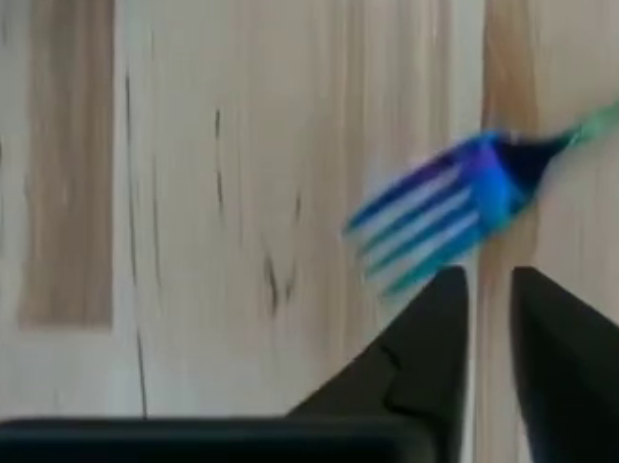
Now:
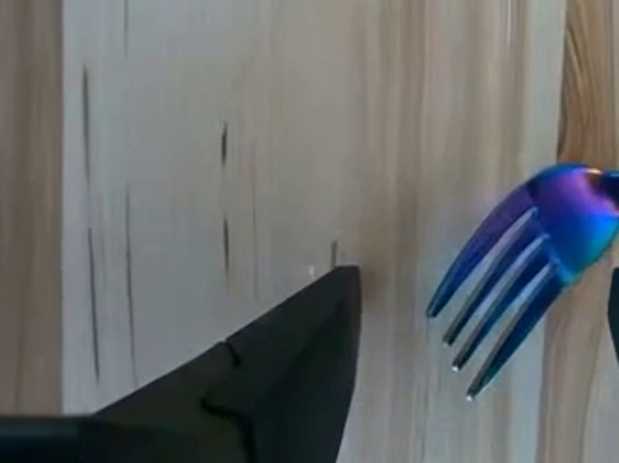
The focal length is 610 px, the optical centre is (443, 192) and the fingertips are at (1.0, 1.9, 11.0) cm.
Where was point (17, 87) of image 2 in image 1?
[87, 90]
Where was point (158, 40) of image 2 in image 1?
[174, 53]
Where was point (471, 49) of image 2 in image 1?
[402, 38]
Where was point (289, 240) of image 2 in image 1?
[264, 193]
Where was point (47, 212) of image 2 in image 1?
[104, 170]
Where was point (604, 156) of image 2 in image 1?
[526, 121]
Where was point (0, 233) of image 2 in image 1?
[76, 184]
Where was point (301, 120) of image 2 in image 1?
[271, 104]
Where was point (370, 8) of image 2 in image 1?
[320, 12]
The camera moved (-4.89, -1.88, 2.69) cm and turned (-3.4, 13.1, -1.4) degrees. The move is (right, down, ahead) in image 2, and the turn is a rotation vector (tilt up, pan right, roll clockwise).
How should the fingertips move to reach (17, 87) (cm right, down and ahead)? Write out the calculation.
Match in image 1: (87, 90)
Lens distortion: small
Corrected for the turn = (87, 90) rotated by (3.4, -13.1, 1.4) degrees = (-137, 17)
Shift in x = -137 - 17 = -154 px
Pixels from centre = -137 - 443 = -580 px
Depth = (focal length × move right - pixels from centre × move ahead) / shift = (610 × (-4.89) - (-580) × 2.69) / (-154) = (-2982.9 - (-1560.2)) / (-154) = -1422.7 / (-154) = 9.2 cm
Right of the camera = (x - centre x) × depth / focal length = (17 - 443) × 9.2 / 610 = -6.4 cm
Down from the camera = (y - centre y) × depth / focal length = (87 - 192) × 9.2 / 610 = -1.6 cm
From the fingertips = (right, down, depth) - fingertips = (-6.4, -1.6, 9.2) - (1.0, 1.9, 11.0) = (-7.4, -3.5, -1.8) cm
Would closing now pinch that exact spot? no
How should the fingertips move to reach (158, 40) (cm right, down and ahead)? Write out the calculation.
Match in image 1: (174, 53)
Lens distortion: small
Corrected for the turn = (174, 53) rotated by (3.4, -13.1, 1.4) degrees = (-17, -19)
Shift in x = -17 - 158 = -175 px
Pixels from centre = -17 - 443 = -460 px
Depth = (focal length × move right - pixels from centre × move ahead) / shift = (610 × (-4.89) - (-460) × 2.69) / (-175) = (-2982.9 - (-1237.4)) / (-175) = -1745.5 / (-175) = 10.0 cm
Right of the camera = (x - centre x) × depth / focal length = (158 - 443) × 10.0 / 610 = -4.7 cm
Down from the camera = (y - centre y) × depth / focal length = (40 - 192) × 10.0 / 610 = -2.5 cm
From the fingertips = (right, down, depth) - fingertips = (-4.7, -2.5, 10.0) - (1.0, 1.9, 11.0) = (-5.7, -4.4, -1.0) cm
Would closing now pinch that exact spot? no
